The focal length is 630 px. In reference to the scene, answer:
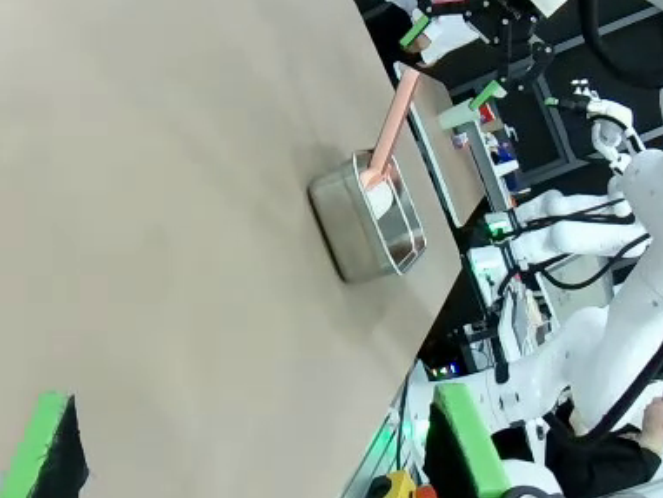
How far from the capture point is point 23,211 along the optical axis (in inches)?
10.70

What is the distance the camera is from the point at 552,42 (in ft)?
14.472

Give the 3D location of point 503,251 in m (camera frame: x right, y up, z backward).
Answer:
(0.624, -0.012, -2.230)

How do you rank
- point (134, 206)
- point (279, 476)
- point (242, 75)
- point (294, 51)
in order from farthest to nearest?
point (294, 51)
point (242, 75)
point (279, 476)
point (134, 206)

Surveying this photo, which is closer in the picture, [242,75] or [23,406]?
[23,406]

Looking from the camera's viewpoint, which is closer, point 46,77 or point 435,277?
point 46,77

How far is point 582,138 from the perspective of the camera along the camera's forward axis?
454.0cm

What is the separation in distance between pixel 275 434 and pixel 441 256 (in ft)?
2.293

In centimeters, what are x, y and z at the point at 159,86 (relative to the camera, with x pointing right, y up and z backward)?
(-11.9, 11.5, -42.1)

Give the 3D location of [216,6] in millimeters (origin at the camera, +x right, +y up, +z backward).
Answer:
(-104, 230, -559)

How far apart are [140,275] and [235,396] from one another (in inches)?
3.97

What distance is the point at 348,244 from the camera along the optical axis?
1.930 feet

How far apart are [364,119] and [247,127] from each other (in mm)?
402

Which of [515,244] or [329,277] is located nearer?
[329,277]

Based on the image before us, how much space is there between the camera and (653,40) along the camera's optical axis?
13.557ft

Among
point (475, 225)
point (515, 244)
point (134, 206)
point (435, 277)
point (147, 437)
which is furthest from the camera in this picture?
point (475, 225)

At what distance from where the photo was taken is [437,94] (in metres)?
2.658

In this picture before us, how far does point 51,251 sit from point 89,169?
0.207 ft

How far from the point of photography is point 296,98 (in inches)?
26.47

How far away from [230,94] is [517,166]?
438.1cm

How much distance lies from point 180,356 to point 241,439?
0.226ft

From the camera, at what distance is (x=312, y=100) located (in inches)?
28.28

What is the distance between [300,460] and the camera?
0.427 m
